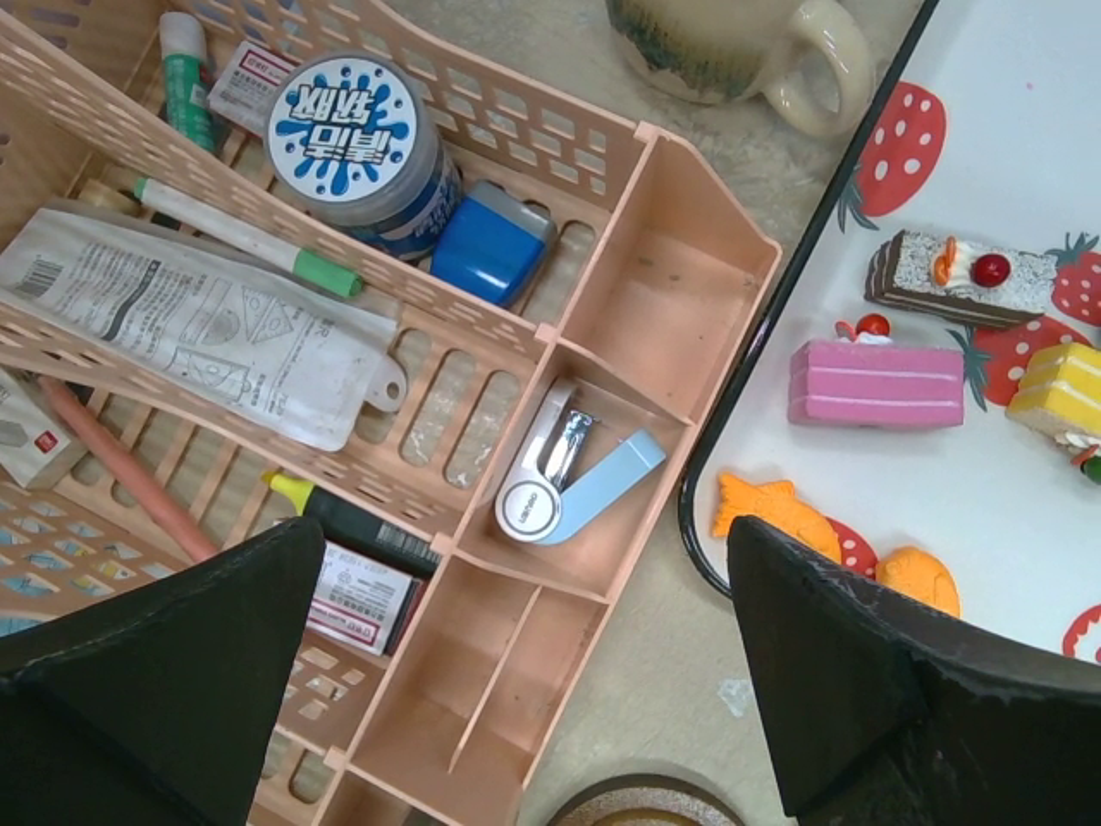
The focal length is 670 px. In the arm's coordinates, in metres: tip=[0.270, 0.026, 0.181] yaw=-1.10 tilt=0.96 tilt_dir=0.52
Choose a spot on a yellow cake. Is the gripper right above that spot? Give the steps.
Yellow cake: at (1057, 403)
Spot straight below the gripper: (553, 519)
Error right in the image ≈ 0.210 m
Error up in the image ≈ 0.048 m
Image right, in the arm's axes = (cos(yaw), sin(yaw)) = (cos(-1.10), sin(-1.10)) = (0.454, -0.891)
Image up, in the arm's axes = (-sin(yaw), cos(yaw)) = (0.891, 0.454)
Move = error right · image right + error up · image up = 0.210 · (0.454, -0.891) + 0.048 · (0.891, 0.454) = (0.138, -0.165) m
Target = tip + move = (0.270, 0.026) + (0.138, -0.165) = (0.408, -0.139) m
Length of the move = √(0.138² + (-0.165)²) = 0.215 m
Lined up (within 0.02 m)? 0.215 ≥ 0.02, so no
